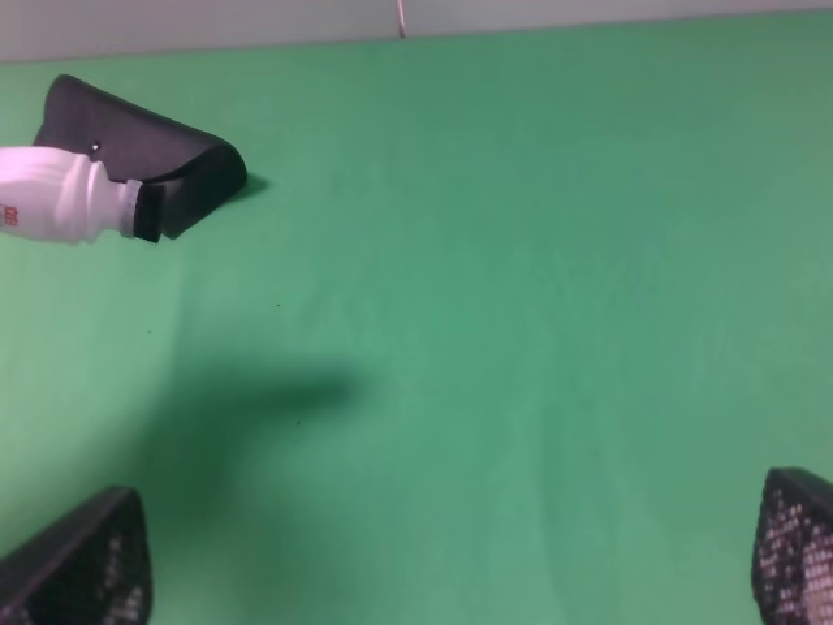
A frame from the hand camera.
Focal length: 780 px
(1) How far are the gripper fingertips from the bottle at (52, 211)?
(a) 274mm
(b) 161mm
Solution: a
